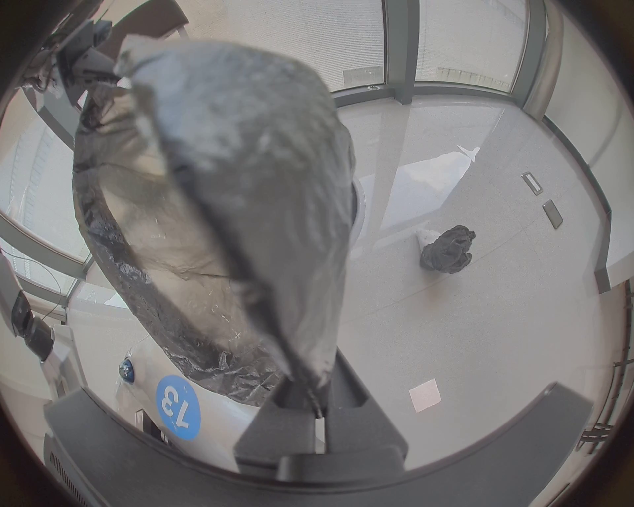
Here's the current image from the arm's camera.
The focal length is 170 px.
Query: In this image, which is closer: point column 345, row 321 or point column 452, row 253?
Result: point column 452, row 253
Query: Tell me which of point column 444, row 250 and point column 381, row 152 sits nearer to the lens.
Result: point column 444, row 250
Query: Judging by depth only, is point column 426, row 258 nearer to the viewer than point column 344, row 106?
Result: yes
Query: Q: distance between point column 345, row 321 and point column 452, row 253 (metres)?
Result: roughly 0.28 m
